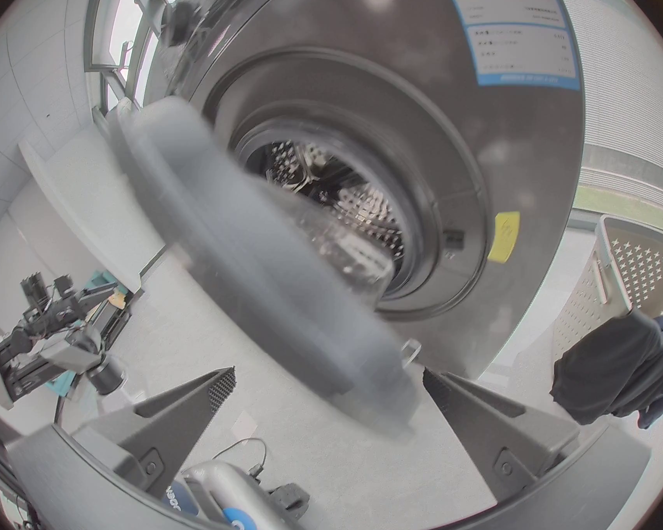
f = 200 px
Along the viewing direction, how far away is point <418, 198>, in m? 0.164 metres
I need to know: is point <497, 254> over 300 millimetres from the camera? No
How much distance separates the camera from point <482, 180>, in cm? 11.8 centimetres
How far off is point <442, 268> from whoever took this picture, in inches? 8.1 inches
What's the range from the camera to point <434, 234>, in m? 0.182 metres
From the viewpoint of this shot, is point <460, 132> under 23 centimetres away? Yes
